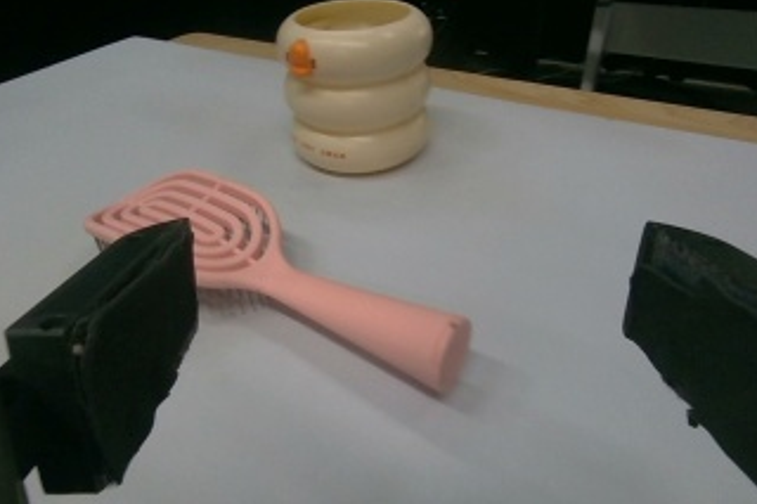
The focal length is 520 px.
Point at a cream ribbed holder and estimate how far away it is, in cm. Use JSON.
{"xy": [353, 43], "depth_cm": 30.6}
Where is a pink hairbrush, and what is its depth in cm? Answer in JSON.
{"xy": [417, 337], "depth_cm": 20.0}
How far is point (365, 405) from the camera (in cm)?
21.3
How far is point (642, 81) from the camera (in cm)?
183.8
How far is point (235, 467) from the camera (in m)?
0.19
